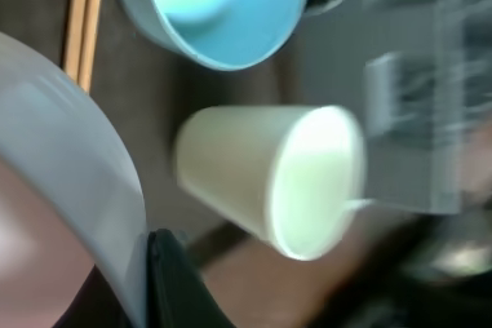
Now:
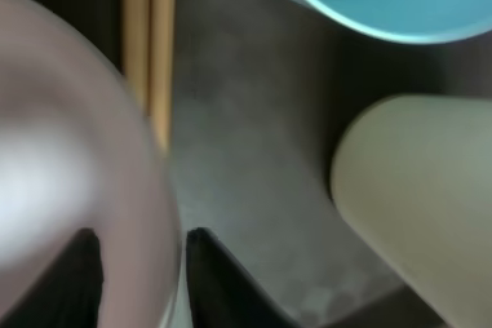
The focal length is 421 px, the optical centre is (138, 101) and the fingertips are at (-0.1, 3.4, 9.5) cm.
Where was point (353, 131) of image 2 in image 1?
[186, 124]
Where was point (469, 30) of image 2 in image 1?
[251, 61]
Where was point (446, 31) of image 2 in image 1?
[242, 62]
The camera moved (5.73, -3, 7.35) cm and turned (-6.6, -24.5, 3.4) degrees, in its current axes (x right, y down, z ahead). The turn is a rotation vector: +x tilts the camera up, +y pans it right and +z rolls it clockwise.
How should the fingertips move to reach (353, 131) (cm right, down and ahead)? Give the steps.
Same point in image 1: (186, 124)
Lens distortion: small
With the camera's turn undone = (186, 124) rotated by (6.6, 24.5, -3.4) degrees = (391, 65)
Disparity in y = 65 − 131 = -66 px
Pixels from centre = 65 − 101 = -36 px
Depth = (focal length × move down − pixels from centre × move ahead) ÷ disparity = (421 × (-3) − (-36) × 7.35) ÷ (-66) = (-1263 − (-264.6)) ÷ (-66) = -998.4 ÷ (-66) = 15.1 cm
Right of the camera = (x − centre x) × depth ÷ focal length = (353 − 138) × 15.1 ÷ 421 = 7.7 cm
Down from the camera = (y − centre y) × depth ÷ focal length = (131 − 101) × 15.1 ÷ 421 = 1.1 cm
Offset = (right, down, depth) − fingertips = (7.7, 1.1, 15.1) − (-0.1, 3.4, 9.5) = (7.8, -2.3, 5.6) cm
Would closing now pinch that exact spot? no
